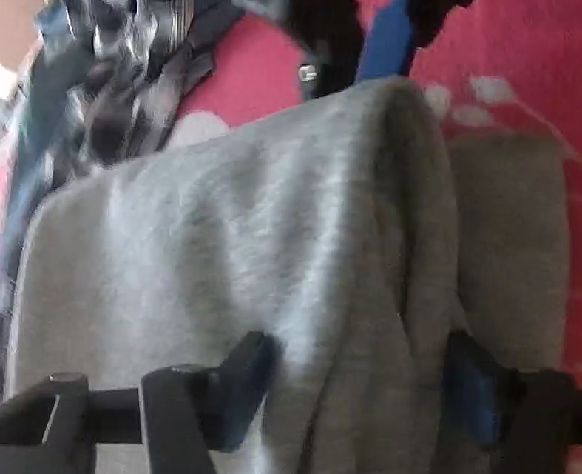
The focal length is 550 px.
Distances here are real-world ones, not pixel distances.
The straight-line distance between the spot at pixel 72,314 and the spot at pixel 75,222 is 3.8 cm.
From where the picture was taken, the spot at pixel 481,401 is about 10.2 cm away.
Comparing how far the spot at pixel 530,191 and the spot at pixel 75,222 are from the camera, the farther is the spot at pixel 75,222.
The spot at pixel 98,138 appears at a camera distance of 37.8 cm.
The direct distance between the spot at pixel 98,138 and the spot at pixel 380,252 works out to 30.0 cm.
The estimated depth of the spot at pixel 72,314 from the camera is 19.5 cm.
